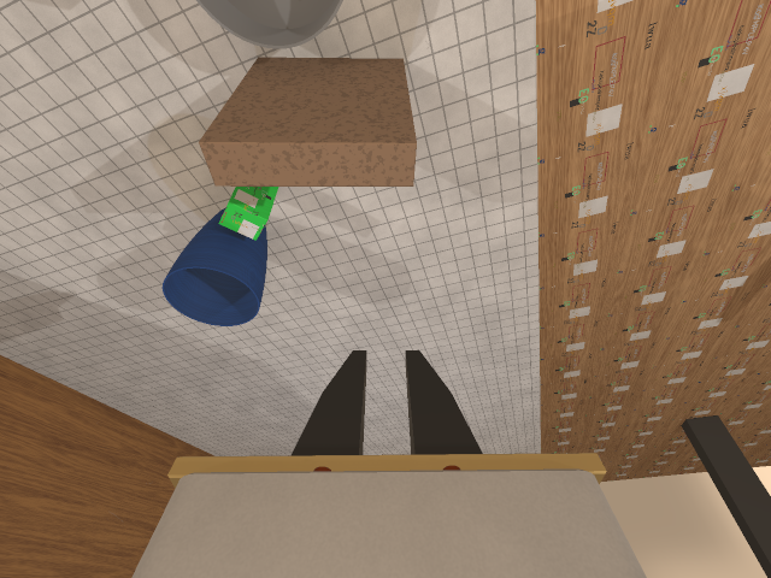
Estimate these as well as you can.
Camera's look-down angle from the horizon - 42°
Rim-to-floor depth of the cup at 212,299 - 0.117 m
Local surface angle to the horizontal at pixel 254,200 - 90°
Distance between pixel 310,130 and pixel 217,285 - 0.281 m
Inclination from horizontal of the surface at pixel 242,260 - 86°
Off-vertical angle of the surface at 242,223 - 90°
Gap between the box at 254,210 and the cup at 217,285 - 0.017 m
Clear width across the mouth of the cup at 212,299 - 0.091 m
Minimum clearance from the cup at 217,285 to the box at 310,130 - 0.125 m
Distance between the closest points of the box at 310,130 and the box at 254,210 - 0.075 m
